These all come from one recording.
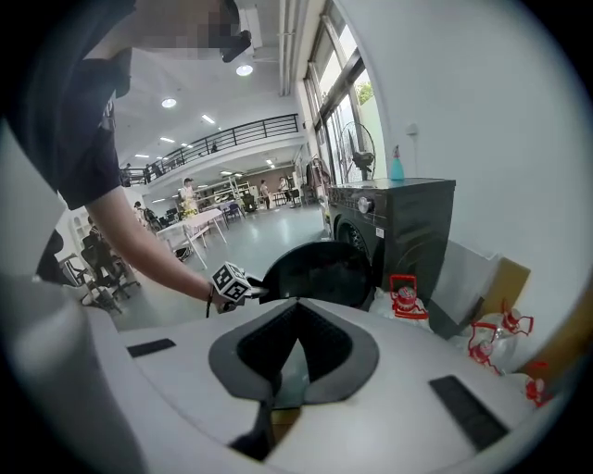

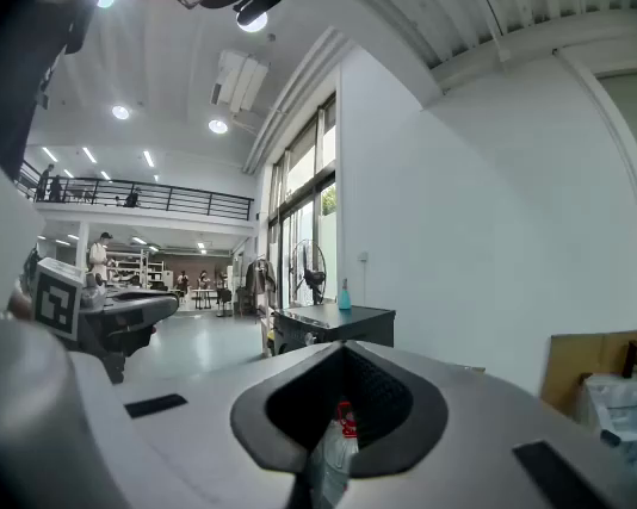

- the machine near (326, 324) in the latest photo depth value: 0.76 m
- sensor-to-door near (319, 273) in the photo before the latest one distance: 0.52 m
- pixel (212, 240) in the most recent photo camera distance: 5.71 m
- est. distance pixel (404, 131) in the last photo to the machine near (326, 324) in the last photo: 1.59 m
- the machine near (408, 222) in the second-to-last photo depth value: 0.45 m
